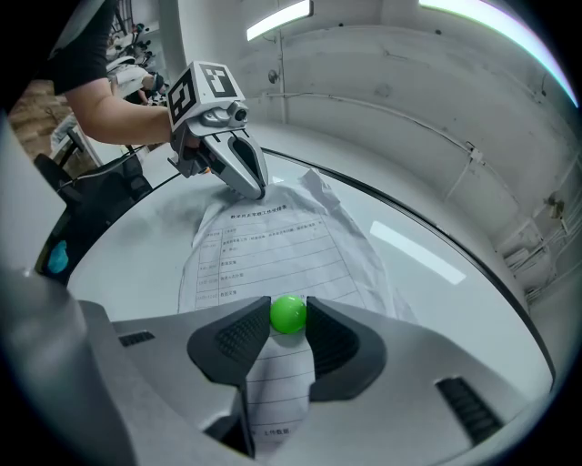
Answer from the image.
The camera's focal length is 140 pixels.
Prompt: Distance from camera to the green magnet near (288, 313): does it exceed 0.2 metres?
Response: no

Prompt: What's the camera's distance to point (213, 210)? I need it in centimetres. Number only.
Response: 19.4

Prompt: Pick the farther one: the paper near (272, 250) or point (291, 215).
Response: point (291, 215)

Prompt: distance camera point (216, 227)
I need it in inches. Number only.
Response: 6.5

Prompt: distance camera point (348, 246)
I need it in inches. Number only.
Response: 5.4

